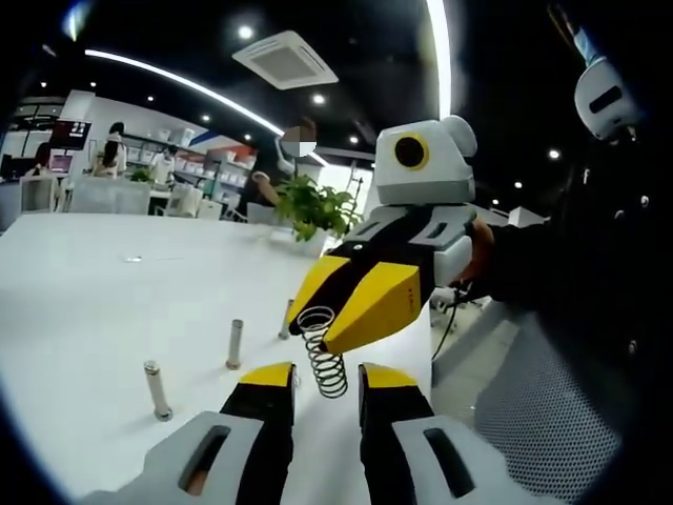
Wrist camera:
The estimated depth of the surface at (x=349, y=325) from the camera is 0.08 meters.
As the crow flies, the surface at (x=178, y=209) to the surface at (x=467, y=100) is 3.87 meters.
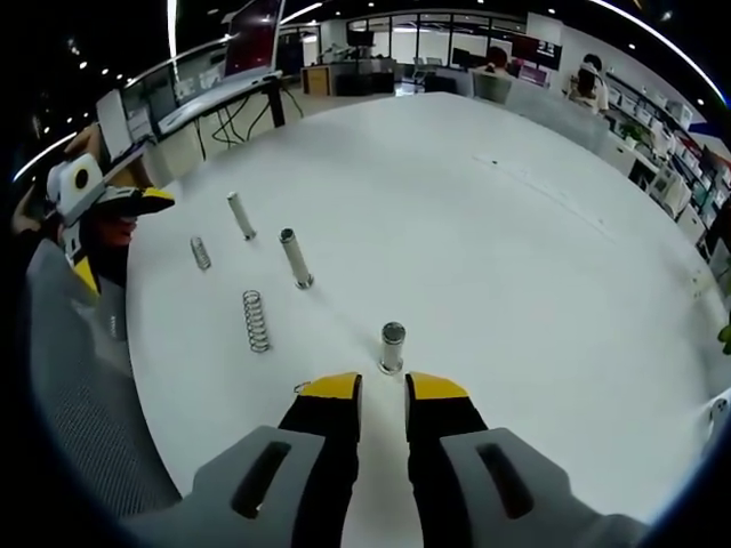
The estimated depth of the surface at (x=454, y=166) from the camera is 0.35 meters.
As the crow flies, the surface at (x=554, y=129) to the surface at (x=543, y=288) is 1.00 meters.
